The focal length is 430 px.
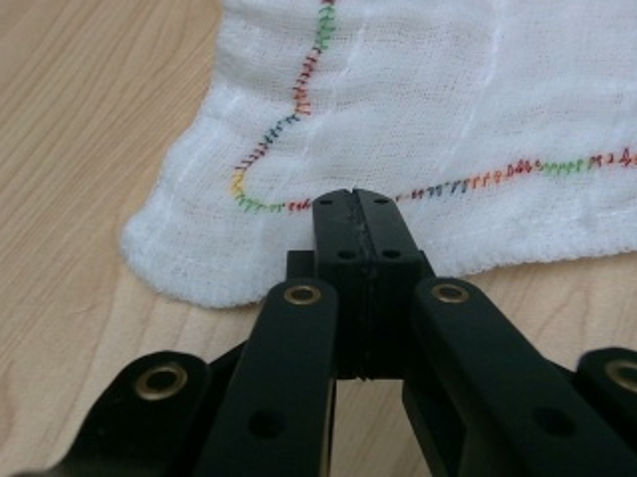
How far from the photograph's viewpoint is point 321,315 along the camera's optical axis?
7.2 cm

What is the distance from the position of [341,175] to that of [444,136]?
3.2 cm

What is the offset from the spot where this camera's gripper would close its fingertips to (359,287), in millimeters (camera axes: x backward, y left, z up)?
(28, 3, -3)

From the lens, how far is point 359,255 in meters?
0.086

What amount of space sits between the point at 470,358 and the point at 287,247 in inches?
2.46

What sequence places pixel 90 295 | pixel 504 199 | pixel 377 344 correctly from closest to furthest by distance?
pixel 377 344 → pixel 504 199 → pixel 90 295

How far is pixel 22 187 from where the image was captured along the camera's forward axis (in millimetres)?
148

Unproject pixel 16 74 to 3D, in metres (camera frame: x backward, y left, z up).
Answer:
(-0.168, 0.119, 0.065)

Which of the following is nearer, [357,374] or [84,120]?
[357,374]

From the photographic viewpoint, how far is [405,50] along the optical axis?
141 millimetres

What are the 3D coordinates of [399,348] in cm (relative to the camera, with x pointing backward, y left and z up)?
(-8.4, -1.6, -2.2)

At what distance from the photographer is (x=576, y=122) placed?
0.420 ft

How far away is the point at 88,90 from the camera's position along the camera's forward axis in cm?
16.1

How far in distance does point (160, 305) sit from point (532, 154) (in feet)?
0.380

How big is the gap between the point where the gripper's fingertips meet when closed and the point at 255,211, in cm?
3.3

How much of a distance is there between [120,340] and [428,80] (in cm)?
12.4

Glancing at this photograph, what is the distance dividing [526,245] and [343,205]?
0.169 feet

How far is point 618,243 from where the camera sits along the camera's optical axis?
0.380 feet

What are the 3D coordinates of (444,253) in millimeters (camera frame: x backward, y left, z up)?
(-104, -31, -4)

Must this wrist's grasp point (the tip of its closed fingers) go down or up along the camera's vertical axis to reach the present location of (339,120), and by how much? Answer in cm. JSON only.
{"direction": "up", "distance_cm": 4.3}

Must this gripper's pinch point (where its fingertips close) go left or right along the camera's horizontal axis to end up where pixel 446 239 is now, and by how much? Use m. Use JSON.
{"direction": "right", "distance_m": 0.021}

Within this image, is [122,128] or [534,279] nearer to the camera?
[534,279]

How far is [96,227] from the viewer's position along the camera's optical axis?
0.455 ft

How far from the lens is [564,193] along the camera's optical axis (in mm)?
121

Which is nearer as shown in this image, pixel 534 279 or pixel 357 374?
pixel 357 374

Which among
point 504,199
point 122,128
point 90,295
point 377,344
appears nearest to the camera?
point 377,344

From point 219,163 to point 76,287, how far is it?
0.058 metres
